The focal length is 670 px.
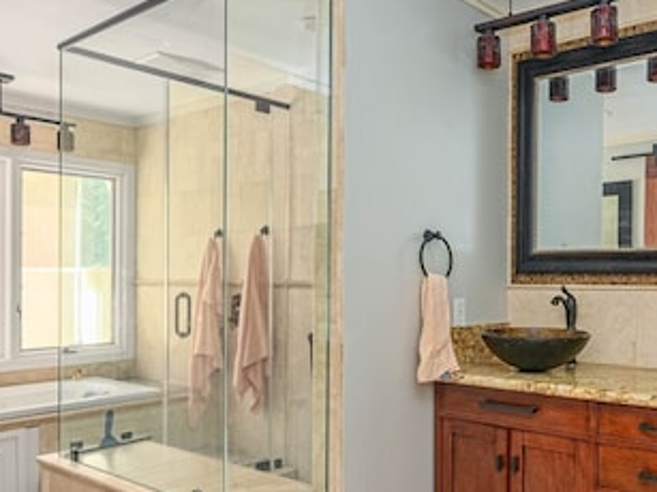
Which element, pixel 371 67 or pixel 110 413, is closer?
pixel 371 67

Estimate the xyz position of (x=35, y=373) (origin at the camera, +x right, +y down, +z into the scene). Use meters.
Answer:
(-1.85, 0.84, 4.78)

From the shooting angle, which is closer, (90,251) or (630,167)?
(630,167)

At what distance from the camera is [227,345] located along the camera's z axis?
9.00ft

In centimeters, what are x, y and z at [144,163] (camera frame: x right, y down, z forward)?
(-81, -37, 332)

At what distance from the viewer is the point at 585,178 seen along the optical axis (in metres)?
2.82

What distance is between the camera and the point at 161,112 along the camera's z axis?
129 inches

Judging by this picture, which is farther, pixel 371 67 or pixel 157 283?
pixel 157 283

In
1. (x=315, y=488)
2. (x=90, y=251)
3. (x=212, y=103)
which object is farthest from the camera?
(x=90, y=251)

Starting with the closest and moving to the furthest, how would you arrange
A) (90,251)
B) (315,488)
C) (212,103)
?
1. (315,488)
2. (212,103)
3. (90,251)

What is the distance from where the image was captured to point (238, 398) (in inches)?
105

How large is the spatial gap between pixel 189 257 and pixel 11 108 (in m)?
2.52

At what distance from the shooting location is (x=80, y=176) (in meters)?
3.55

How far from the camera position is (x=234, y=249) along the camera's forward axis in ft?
8.87

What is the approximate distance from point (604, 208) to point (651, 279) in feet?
1.23

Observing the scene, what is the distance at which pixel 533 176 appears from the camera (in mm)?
3009

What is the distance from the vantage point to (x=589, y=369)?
8.38ft

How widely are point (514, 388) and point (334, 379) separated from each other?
2.10ft

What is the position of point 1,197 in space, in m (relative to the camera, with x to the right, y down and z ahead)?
(-1.99, -0.29, 4.73)

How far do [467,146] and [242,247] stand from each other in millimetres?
1043

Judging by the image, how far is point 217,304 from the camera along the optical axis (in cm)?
280

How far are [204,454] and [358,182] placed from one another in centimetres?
124

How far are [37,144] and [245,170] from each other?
8.93 feet
